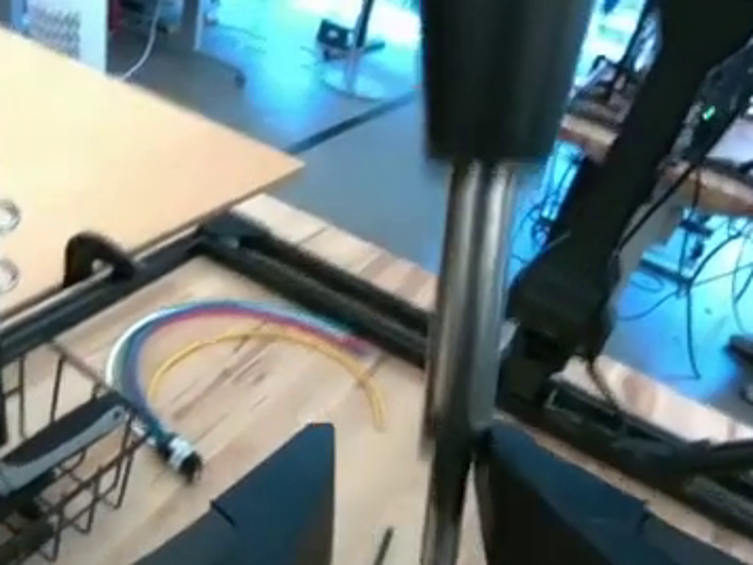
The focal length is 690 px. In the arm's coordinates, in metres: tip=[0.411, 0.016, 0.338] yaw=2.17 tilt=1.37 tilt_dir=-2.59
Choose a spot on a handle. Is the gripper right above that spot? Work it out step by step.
Handle: pixel (504, 41)
Where the gripper would land: (404, 463)
Offset right in the image ≈ -0.006 m, after correcting for the viewing angle (in raw pixels, the point is right of the landing spot)
Offset up in the image ≈ 0.005 m
Image right, in the arm's axes = (cos(yaw), sin(yaw)) = (cos(2.17), sin(2.17)) = (-0.564, 0.826)
Image up, in the arm's axes = (-sin(yaw), cos(yaw)) = (-0.826, -0.564)
Move = offset right * image right + offset up * image up = -0.006 * (-0.564, 0.826) + 0.005 * (-0.826, -0.564) = (-0.001, -0.008) m
Goal = tip + move = (0.411, 0.016) + (-0.001, -0.008) = (0.410, 0.008) m
Distance to move = sqrt((-0.001)^2 + (-0.008)^2) = 0.008 m
Lined up (within 0.02 m)? 0.008 < 0.02, so yes
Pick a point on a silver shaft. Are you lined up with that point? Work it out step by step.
Silver shaft: pixel (455, 379)
Where the gripper would land: (404, 463)
Offset right in the image ≈ 0.002 m
Offset up in the image ≈ -0.003 m
Image right, in the arm's axes = (cos(yaw), sin(yaw)) = (cos(2.17), sin(2.17)) = (-0.564, 0.826)
Image up, in the arm's axes = (-sin(yaw), cos(yaw)) = (-0.826, -0.564)
Move = offset right * image right + offset up * image up = 0.002 * (-0.564, 0.826) + (-0.003) * (-0.826, -0.564) = (0.001, 0.003) m
Goal = tip + move = (0.411, 0.016) + (0.001, 0.003) = (0.412, 0.019) m
Distance to move = sqrt(0.001^2 + 0.003^2) = 0.003 m
Lined up (within 0.02 m)? 0.003 < 0.02, so yes
